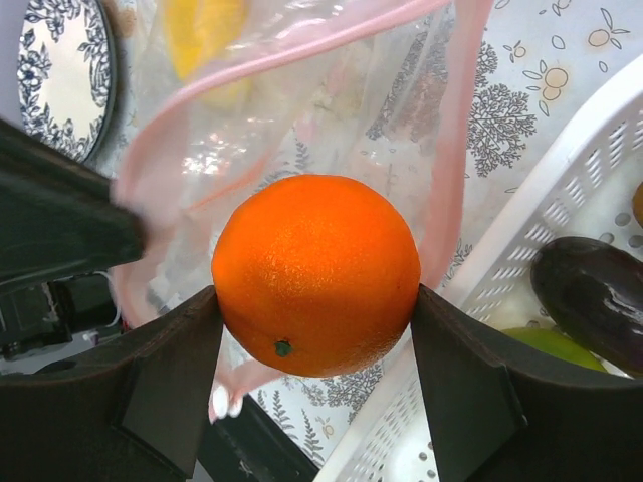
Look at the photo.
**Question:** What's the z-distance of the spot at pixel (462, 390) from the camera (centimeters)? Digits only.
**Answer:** 9.6

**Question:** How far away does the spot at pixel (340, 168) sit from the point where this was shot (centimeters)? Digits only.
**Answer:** 28.6

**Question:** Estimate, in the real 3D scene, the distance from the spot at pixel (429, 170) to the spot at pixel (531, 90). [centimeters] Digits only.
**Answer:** 7.0

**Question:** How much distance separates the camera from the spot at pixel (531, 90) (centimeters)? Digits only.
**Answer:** 21.5

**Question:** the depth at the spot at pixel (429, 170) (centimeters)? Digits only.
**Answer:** 25.0

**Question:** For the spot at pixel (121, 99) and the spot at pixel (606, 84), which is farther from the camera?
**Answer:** spot at pixel (121, 99)

